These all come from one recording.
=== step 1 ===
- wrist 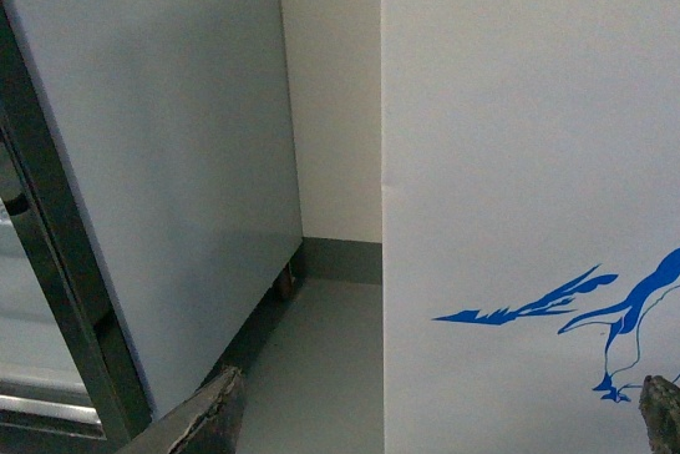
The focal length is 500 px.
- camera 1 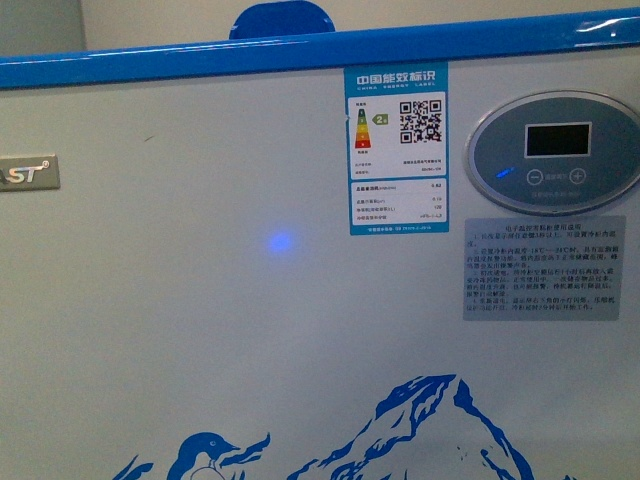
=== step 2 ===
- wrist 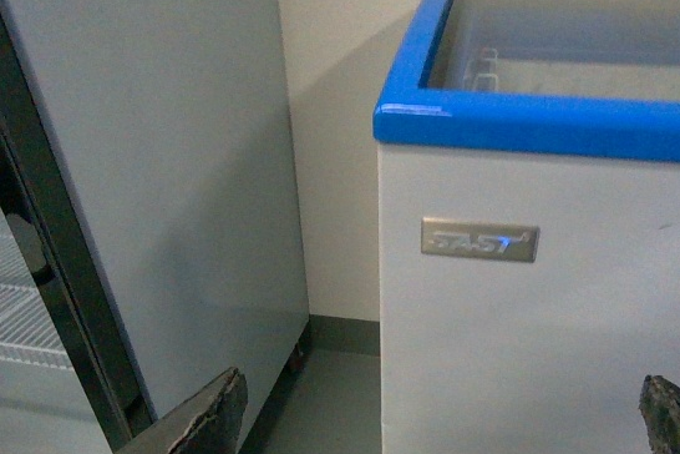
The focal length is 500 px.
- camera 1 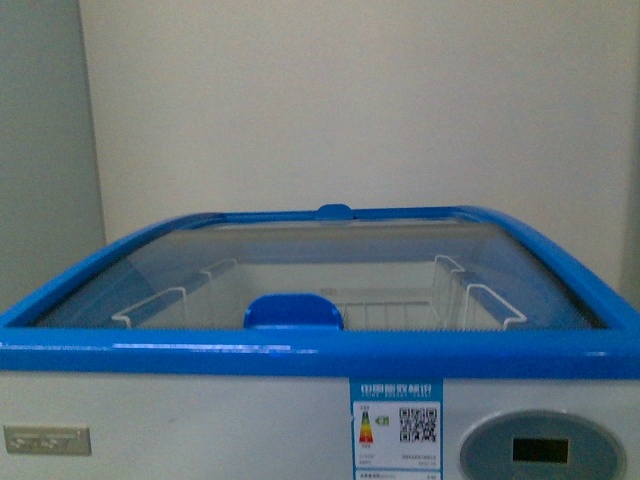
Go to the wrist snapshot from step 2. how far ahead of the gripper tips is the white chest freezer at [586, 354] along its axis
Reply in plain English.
Measured along the approach axis, the fingertips are short of the white chest freezer at [586, 354] by 20.1cm.
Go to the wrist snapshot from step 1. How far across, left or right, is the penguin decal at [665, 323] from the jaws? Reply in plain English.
Laterally, the penguin decal at [665, 323] lies away from the gripper tips by 16.8cm right.
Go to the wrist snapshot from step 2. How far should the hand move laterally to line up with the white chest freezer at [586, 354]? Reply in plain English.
Measured sideways from the fingers, the position of the white chest freezer at [586, 354] is 12.4cm right.
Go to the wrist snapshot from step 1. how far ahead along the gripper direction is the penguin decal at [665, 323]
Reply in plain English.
Along the tool axis, the penguin decal at [665, 323] sits beyond the tool tip by 19.3cm.
